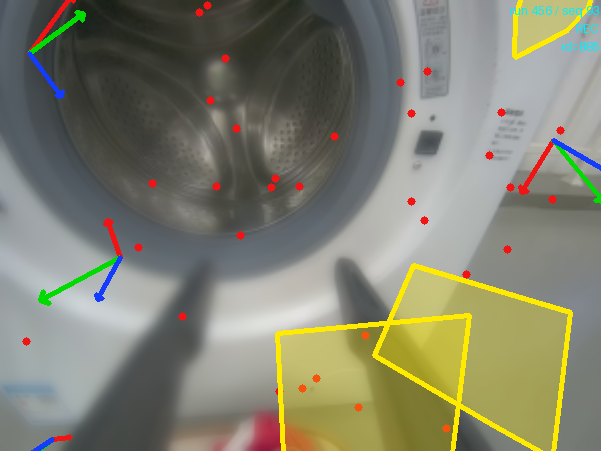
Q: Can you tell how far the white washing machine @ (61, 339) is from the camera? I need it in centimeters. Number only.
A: 33.2
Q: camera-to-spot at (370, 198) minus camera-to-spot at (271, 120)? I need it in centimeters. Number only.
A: -23.8
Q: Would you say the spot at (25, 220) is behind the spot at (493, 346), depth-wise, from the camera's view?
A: Nope.
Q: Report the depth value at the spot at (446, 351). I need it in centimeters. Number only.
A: 67.7
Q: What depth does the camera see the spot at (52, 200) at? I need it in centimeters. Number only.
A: 25.3
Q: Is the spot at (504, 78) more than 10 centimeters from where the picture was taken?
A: Yep.
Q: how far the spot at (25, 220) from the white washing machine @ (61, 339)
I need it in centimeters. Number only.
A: 15.9
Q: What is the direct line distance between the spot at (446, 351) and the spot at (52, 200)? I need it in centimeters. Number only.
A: 73.9
